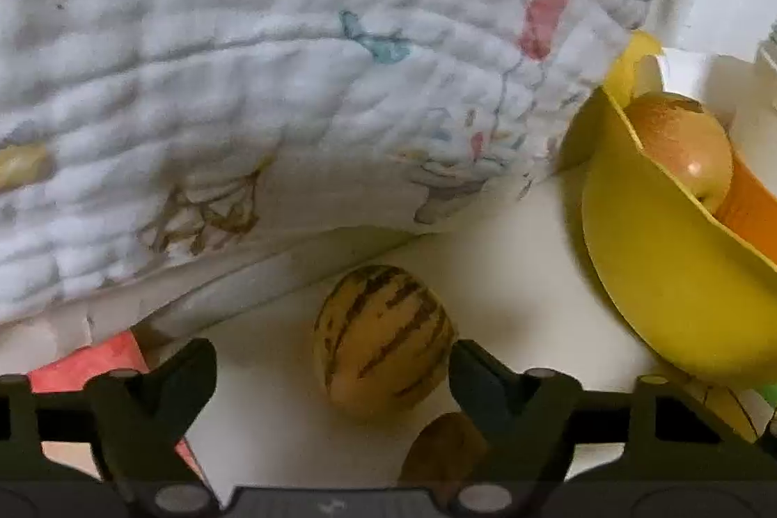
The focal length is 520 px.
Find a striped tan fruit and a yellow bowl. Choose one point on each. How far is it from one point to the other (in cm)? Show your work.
Striped tan fruit: at (384, 335), depth ≈ 15.5 cm
Yellow bowl: at (694, 288), depth ≈ 16.7 cm
Gap in the image plane ≈ 12.8 cm
Depth gap = 16.7 − 15.5 = 1.2 cm
Straight-line distance = √(gap in the image plane² + depth gap²) = √(12.8² + 1.2²) = 12.9 cm
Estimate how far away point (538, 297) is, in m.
0.234
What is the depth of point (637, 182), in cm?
18.1
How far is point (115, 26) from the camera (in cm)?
7.8
